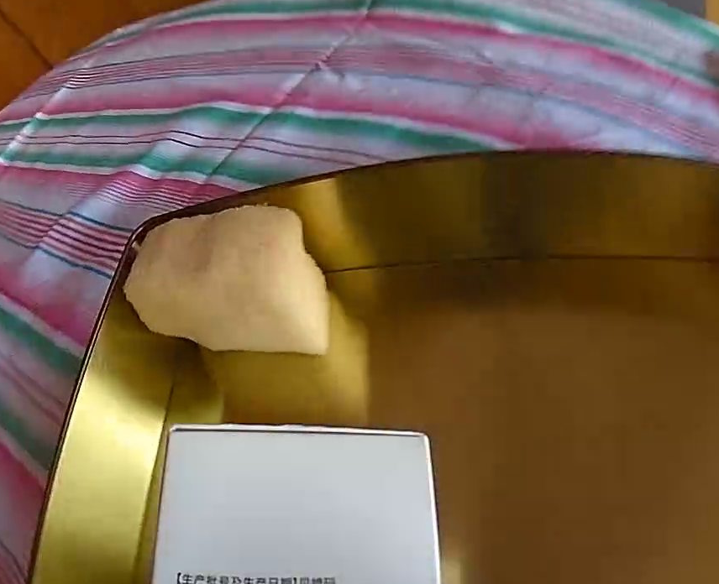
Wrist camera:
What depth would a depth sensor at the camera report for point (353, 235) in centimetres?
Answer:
19.7 centimetres
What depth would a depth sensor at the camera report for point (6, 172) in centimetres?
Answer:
40.7 centimetres
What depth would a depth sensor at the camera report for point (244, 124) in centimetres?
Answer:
30.4 centimetres
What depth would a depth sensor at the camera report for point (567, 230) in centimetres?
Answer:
18.0 centimetres
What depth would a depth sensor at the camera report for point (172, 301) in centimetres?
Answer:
16.5 centimetres
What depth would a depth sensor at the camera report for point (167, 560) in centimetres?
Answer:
7.8 centimetres
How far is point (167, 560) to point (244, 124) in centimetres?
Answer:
27.5 centimetres
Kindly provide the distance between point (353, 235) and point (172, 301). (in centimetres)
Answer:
7.1 centimetres
